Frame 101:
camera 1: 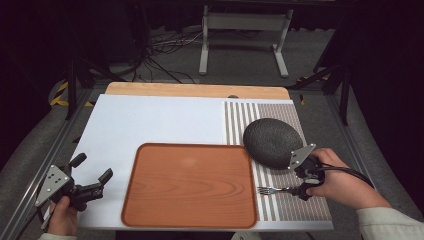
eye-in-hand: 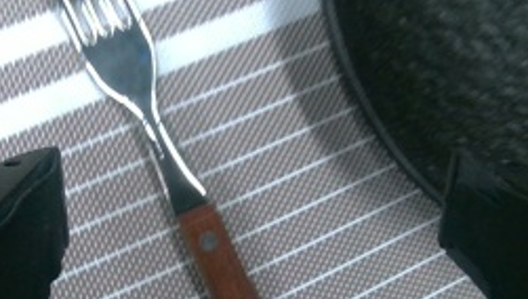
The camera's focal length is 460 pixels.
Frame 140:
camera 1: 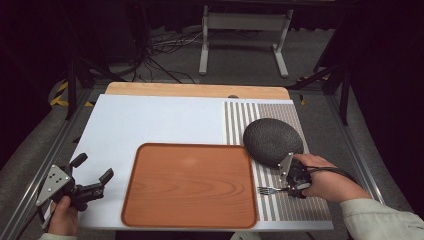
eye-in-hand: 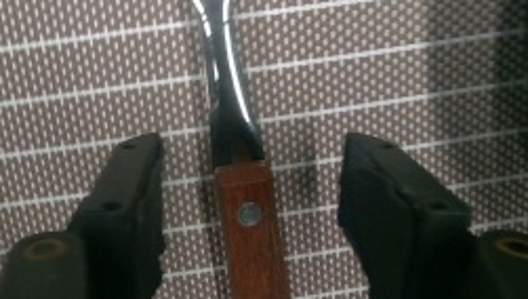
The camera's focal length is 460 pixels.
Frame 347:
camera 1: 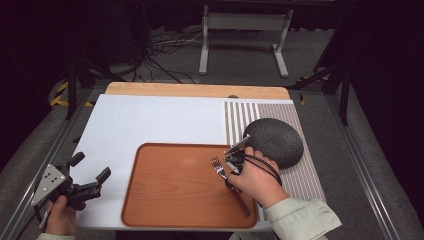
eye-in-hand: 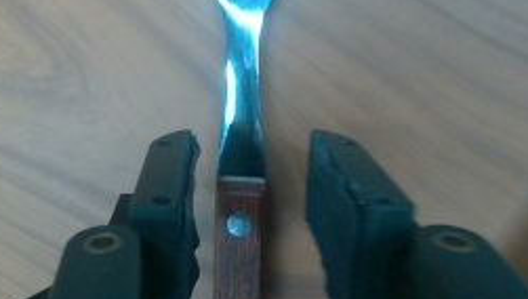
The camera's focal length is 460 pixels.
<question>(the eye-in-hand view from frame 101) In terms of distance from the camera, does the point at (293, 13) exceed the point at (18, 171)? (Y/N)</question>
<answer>Y</answer>
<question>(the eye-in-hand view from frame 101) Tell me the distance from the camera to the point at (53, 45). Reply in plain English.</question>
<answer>The range from the camera to the point at (53, 45) is 14.6cm.</answer>
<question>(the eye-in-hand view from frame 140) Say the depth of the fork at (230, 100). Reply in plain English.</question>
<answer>The fork at (230, 100) lies at roughly 11.0cm from the camera.</answer>
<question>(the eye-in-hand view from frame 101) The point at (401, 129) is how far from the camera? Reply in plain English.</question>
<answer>From the lens, the point at (401, 129) is about 15.5cm away.</answer>
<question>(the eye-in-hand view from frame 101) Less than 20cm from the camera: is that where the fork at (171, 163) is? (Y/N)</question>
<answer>Y</answer>
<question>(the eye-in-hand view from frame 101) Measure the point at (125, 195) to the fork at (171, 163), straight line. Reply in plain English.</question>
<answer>The straight-line distance between the point at (125, 195) and the fork at (171, 163) is 1.9cm.</answer>
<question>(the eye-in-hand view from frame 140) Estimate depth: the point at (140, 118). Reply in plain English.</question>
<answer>The depth at the point at (140, 118) is 11.0cm.</answer>
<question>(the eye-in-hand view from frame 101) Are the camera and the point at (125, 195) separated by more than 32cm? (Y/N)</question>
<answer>N</answer>
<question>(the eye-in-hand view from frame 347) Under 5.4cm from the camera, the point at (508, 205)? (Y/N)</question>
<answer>N</answer>
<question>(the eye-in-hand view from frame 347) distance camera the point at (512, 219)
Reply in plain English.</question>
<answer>The distance between the lens and the point at (512, 219) is 12.2cm.</answer>
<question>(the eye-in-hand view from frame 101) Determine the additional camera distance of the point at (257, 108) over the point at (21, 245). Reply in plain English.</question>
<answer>From the camera, the point at (257, 108) is more distant than the point at (21, 245) by 9.1cm.</answer>
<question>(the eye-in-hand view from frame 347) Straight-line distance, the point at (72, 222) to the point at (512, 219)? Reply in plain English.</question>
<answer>In the real scene, the point at (72, 222) and the point at (512, 219) are separated by 11.7cm, point to point.</answer>
